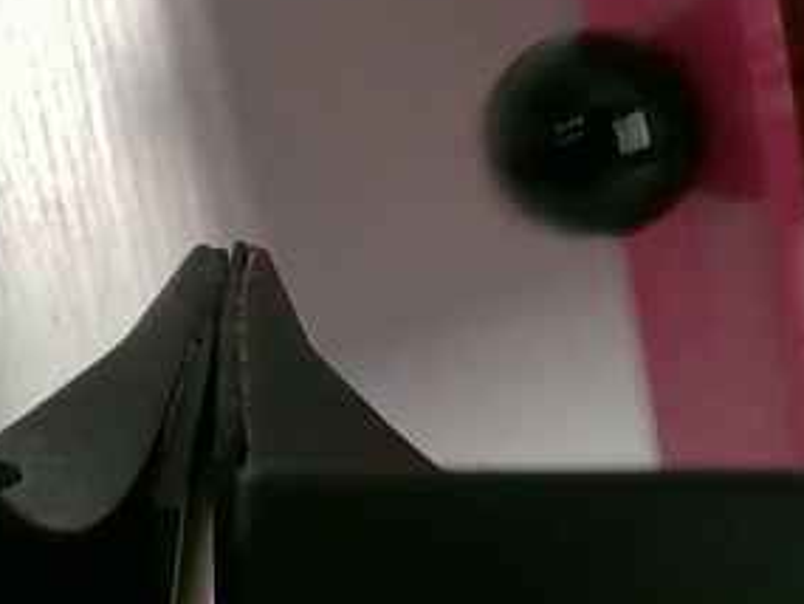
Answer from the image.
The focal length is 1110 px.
> Not the length, the width: how wide is the black knob in cm?
2.9 cm
